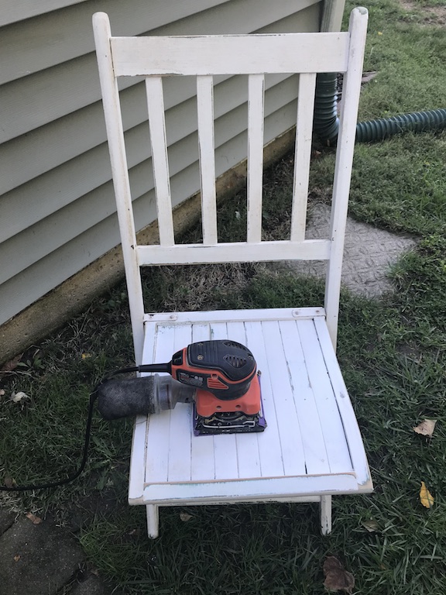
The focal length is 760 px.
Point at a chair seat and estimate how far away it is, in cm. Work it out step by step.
Position in the image: (289, 410)
Endpoints: (133, 452), (347, 392)
Size in the image = √((347 - 133)² + (452 - 392)²) = 222 px
Physical size ≈ 34.7 cm
Distance = focal length · physical size / size in the image = 760 · 34.7 / 222 = 118.8 cm
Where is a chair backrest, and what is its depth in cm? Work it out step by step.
Position in the image: (230, 63)
Endpoints: (137, 361), (245, 36)
Size in the image = √((245 - 137)² + (361 - 36)²) = 342 px
Physical size ≈ 56.0 cm
Distance = focal length · physical size / size in the image = 760 · 56.0 / 342 = 124.4 cm
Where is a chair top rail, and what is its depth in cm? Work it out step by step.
Position in the image: (228, 53)
Endpoints: (112, 56), (347, 51)
Size in the image = √((347 - 112)² + (56 - 51)²) = 235 px
Physical size ≈ 37.1 cm
Distance = focal length · physical size / size in the image = 760 · 37.1 / 235 = 120.0 cm
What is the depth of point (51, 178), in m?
1.620
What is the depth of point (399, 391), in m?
1.667
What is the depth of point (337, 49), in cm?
119.6
